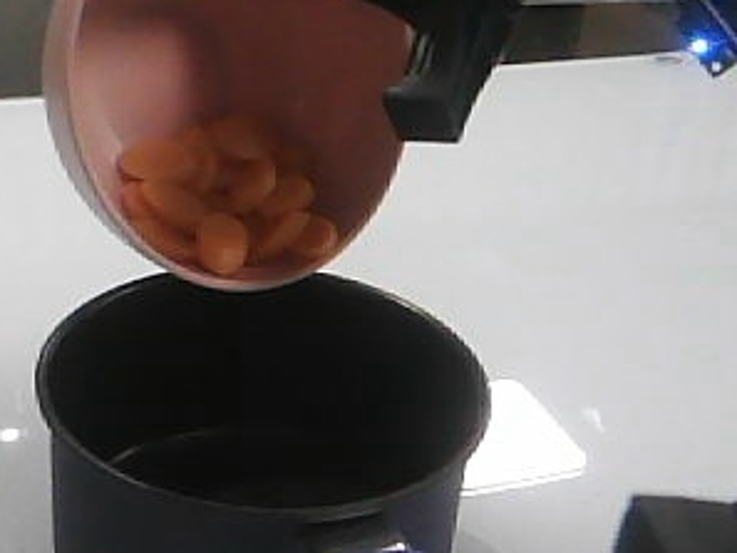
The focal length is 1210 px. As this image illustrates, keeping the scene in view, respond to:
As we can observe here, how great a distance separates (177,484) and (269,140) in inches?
6.75

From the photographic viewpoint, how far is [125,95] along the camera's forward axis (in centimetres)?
40.6

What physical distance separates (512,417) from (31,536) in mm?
240

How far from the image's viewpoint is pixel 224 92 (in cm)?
43.1

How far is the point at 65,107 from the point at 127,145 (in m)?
0.06

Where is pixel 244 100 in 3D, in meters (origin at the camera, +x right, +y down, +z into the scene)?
(-0.044, -0.063, 0.434)

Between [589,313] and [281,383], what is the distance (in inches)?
9.17

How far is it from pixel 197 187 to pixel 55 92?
0.07m

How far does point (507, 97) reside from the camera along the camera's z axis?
3.356 feet

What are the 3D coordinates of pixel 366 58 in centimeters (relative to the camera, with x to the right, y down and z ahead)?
(-0.1, -7.5, 42.2)

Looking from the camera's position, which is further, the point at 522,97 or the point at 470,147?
the point at 522,97

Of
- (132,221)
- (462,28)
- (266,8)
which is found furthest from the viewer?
(266,8)

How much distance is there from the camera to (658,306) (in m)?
0.72

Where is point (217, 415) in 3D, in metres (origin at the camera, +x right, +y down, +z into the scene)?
(-0.069, 0.063, 0.549)

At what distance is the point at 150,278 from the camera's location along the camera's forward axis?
1.665ft

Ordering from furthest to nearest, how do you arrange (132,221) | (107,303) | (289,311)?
(289,311)
(107,303)
(132,221)

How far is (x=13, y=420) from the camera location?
553 millimetres

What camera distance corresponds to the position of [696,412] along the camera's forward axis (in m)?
0.63

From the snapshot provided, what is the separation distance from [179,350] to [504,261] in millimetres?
285

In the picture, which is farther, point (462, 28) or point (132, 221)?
point (132, 221)

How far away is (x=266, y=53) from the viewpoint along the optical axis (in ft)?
1.41

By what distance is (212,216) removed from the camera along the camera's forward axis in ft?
1.32

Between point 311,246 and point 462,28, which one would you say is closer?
point 462,28
